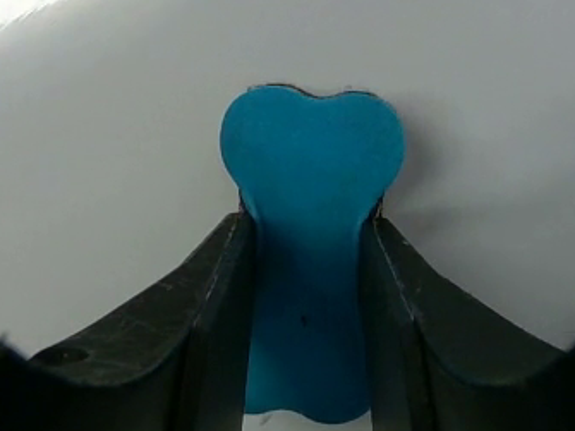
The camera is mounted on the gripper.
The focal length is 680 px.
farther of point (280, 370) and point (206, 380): Point (280, 370).
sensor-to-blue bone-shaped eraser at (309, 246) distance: 14.3 cm.
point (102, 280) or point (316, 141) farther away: Point (102, 280).
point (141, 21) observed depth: 15.9 cm.
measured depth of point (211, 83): 16.2 cm.
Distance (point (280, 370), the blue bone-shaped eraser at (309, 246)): 2.8 cm.
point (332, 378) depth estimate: 15.0 cm.
